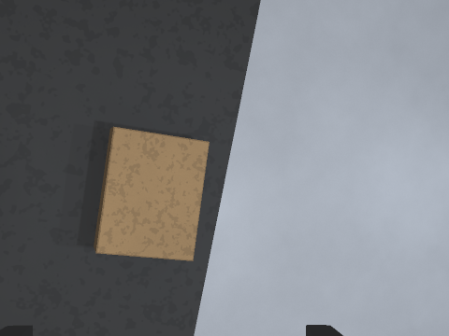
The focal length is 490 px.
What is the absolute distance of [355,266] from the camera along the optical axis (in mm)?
365

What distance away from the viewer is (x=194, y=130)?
0.323 meters

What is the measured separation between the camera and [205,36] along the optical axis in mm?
324

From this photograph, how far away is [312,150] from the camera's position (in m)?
0.352

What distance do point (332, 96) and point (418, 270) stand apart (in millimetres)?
152

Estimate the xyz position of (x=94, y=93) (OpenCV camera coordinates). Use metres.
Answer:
(-0.081, -0.047, 0.303)

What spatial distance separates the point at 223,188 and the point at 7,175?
13.4 cm

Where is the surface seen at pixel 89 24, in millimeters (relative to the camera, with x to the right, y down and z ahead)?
(-83, -88, 301)

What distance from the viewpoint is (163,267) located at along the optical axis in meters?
0.319

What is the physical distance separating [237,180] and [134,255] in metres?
0.088

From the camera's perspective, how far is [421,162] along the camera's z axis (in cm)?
38.2

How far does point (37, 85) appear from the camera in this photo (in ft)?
0.960

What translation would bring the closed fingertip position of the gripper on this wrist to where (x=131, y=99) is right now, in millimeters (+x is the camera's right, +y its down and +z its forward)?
(-47, -81, 198)

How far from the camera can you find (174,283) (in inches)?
12.66

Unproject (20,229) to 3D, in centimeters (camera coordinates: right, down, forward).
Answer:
(-12.2, 3.7, 29.1)

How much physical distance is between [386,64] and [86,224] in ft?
0.804

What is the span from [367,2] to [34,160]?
10.16 inches

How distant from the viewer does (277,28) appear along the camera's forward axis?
0.342 m

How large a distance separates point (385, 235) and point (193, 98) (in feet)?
0.588
